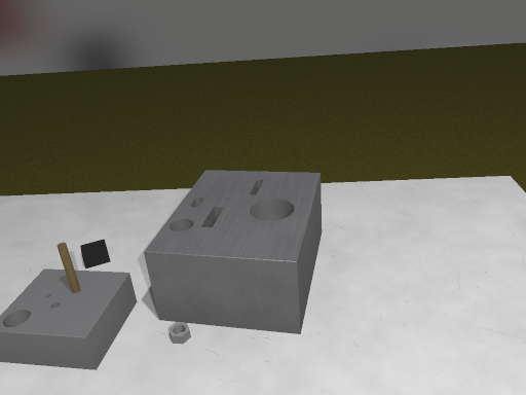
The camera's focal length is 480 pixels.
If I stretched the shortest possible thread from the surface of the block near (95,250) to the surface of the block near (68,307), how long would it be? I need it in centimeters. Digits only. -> 4.7
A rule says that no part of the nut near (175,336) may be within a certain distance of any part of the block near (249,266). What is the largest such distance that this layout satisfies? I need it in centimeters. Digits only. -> 0.9
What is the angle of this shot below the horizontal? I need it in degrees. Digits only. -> 28
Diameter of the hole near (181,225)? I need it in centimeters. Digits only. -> 2.2
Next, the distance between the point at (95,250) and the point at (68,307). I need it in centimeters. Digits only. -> 12.2
